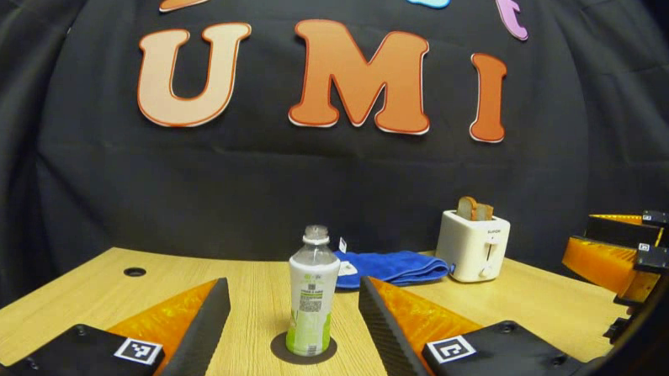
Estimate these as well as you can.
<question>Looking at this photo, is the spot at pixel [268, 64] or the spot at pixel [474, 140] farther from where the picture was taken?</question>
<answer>The spot at pixel [474, 140] is further.</answer>
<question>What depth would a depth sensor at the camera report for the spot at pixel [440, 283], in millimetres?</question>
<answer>569 millimetres from the camera.</answer>
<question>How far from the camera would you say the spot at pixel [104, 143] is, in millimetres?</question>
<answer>486 millimetres or so.</answer>
